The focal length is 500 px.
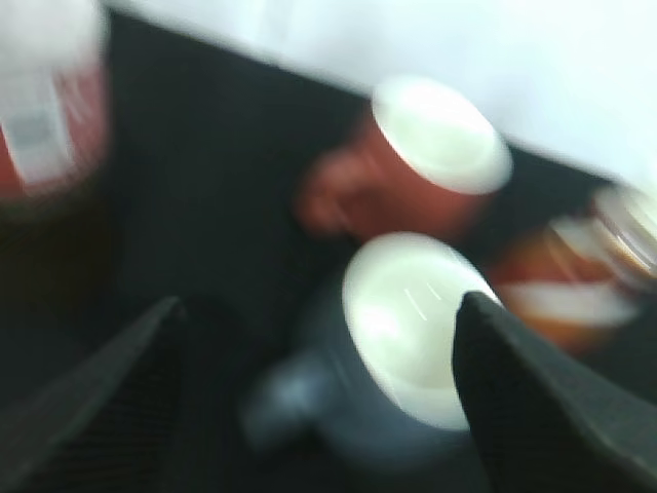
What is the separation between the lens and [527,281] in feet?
0.764

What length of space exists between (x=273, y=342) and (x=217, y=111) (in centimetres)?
14.8

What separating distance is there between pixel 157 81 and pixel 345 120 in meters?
0.121

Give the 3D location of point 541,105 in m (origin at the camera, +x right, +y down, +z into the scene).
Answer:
(0.179, -0.104, 0.431)

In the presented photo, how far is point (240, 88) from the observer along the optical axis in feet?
1.072

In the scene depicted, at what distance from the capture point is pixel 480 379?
10.5 centimetres

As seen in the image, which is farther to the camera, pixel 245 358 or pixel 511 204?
pixel 511 204

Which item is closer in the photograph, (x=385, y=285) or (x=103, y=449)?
(x=103, y=449)

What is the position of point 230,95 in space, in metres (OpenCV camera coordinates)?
(-0.064, -0.085, 0.321)

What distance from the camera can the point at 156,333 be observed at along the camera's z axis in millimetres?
97

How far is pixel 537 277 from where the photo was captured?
22.8cm

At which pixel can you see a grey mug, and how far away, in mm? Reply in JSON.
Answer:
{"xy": [399, 349], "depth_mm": 186}

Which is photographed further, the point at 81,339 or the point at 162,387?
the point at 81,339

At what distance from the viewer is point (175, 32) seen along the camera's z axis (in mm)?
337

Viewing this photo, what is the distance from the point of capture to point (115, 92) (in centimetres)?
29.5

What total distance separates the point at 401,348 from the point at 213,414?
9.5 centimetres

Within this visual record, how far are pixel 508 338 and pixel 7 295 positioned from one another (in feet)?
0.709

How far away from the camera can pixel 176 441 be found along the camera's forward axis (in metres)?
0.215
